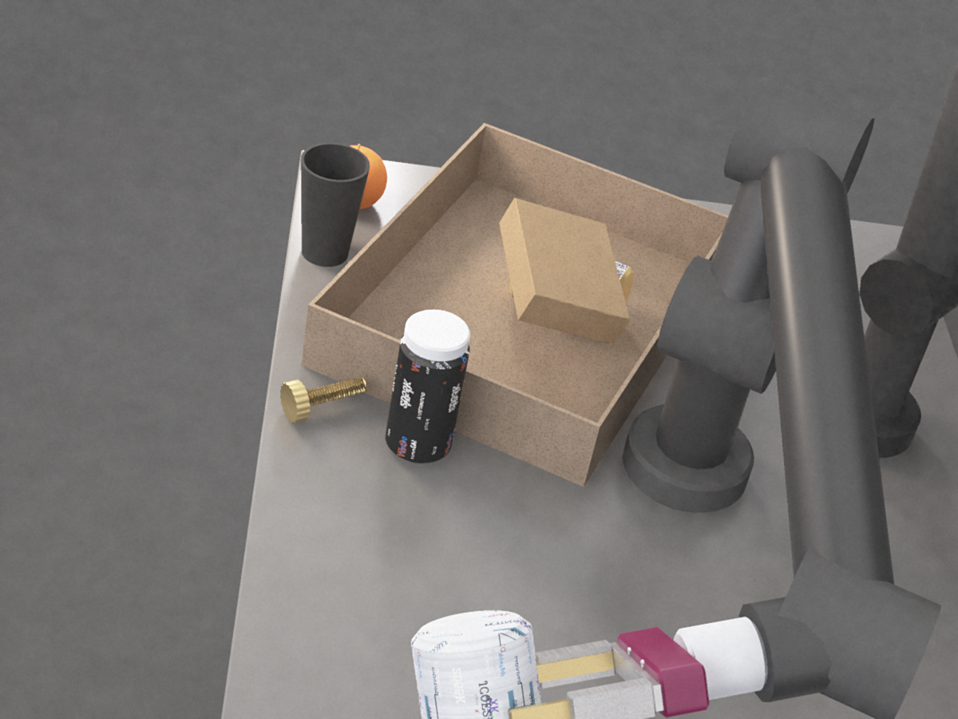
Q: Give me the depth of the jar at (428, 386). Report lengths in meters. No need to be exact.
A: 1.5
Q: does the cup at (330, 200) exceed 0.8 metres in distance from the camera
A: yes
Q: Which is farther from the spot the photo was taken from, the spot at (682, 215) or the bolt at (305, 399)?
A: spot at (682, 215)
Q: In this picture, how far from the camera is the box at (563, 272)? Report lengths in meters. No need to be exact.
A: 1.7
Q: The spot at (869, 411) is how far from the camera? Report lengths in meters. No need to be exact.
A: 1.3
Q: Please compare the spot at (562, 145) and the spot at (421, 249) and say which is nearer to the camera.
A: spot at (421, 249)
Q: For this image, is the spot at (718, 399) less than 0.7 metres away from the camera?
A: no
Q: Of the spot at (497, 307) and the spot at (706, 193), which has the smaller depth?
A: spot at (497, 307)
